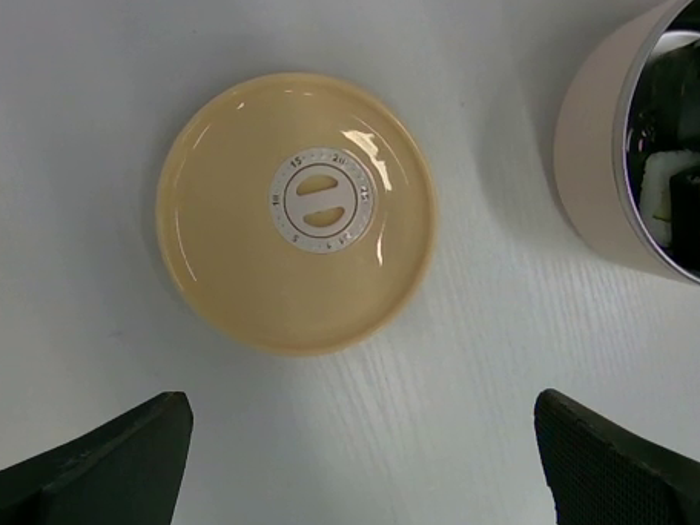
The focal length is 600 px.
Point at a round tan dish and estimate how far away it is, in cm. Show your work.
Location: (297, 214)
Edges: (296, 74), (296, 353)
Span in the image = 353 − 74 = 279 px
Physical span ≈ 11.4 cm
Depth = focal length × physical span ÷ span in the image = 600 × 11.4 ÷ 279 = 24.5 cm
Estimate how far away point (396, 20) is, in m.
0.245
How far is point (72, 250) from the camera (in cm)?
25.1
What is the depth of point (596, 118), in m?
0.224
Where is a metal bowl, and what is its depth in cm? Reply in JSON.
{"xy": [591, 145], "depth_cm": 22.6}
